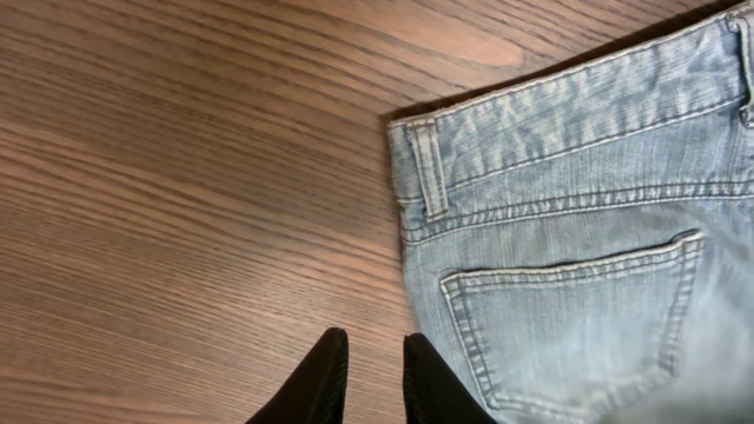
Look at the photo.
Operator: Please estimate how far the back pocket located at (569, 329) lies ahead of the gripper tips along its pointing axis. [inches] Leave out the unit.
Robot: 4.5
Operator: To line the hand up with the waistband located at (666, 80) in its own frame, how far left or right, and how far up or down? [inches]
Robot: right by 5.7; up by 1.9
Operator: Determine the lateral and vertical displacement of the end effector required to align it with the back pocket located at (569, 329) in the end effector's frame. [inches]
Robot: right by 4.8; down by 4.0
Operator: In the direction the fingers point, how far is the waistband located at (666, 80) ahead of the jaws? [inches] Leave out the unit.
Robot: 5.2
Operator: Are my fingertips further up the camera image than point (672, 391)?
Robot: yes
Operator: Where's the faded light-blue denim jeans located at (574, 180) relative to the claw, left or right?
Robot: right
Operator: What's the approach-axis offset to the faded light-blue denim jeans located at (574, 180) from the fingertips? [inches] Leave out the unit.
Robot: 4.9
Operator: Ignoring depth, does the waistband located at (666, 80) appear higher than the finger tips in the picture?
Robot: yes
